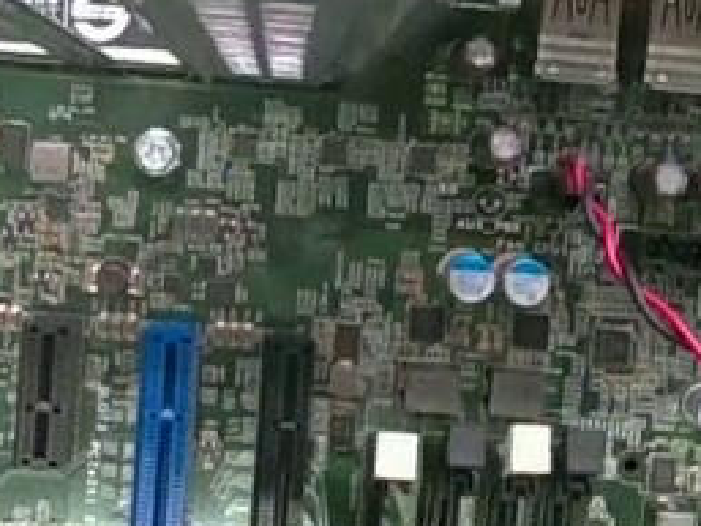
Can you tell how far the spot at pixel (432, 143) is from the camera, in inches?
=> Maybe 7.5 in.
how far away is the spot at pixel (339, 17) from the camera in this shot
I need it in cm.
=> It's about 10.2 cm away.
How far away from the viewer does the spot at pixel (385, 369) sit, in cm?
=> Somewhere near 19.4 cm.
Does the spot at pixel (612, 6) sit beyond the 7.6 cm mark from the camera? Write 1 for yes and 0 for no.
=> 1
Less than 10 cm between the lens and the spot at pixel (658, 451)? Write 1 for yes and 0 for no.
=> 0
